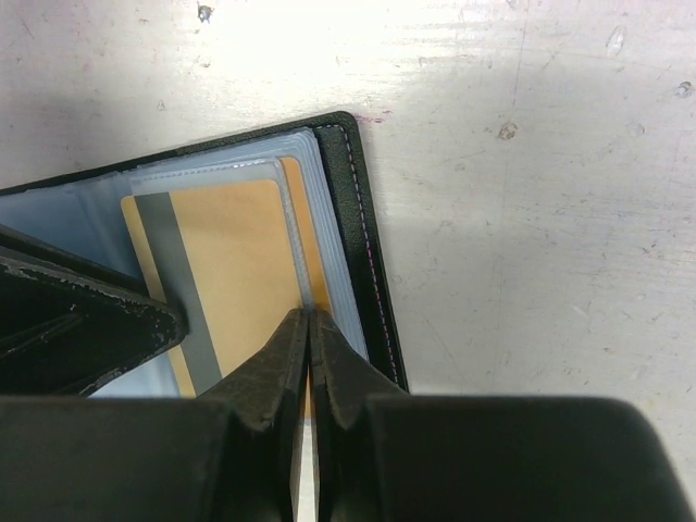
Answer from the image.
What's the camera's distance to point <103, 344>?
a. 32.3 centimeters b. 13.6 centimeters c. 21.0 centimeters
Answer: b
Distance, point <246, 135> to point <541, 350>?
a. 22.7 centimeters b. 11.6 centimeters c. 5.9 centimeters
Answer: b
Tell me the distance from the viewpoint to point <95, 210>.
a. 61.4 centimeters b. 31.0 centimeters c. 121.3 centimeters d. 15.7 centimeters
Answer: d
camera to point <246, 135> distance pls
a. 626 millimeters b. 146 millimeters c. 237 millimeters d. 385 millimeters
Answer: b
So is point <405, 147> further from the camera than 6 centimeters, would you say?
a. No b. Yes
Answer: b
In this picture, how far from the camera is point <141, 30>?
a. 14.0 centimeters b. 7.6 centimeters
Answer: a
